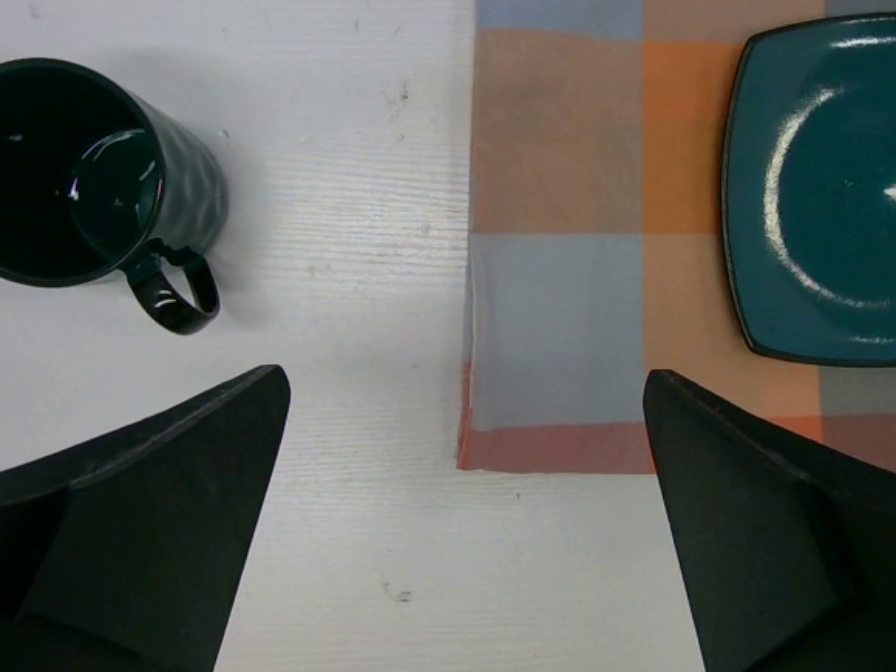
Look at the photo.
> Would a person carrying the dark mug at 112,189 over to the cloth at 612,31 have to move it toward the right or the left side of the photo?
right
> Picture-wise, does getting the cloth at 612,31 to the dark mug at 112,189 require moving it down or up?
down
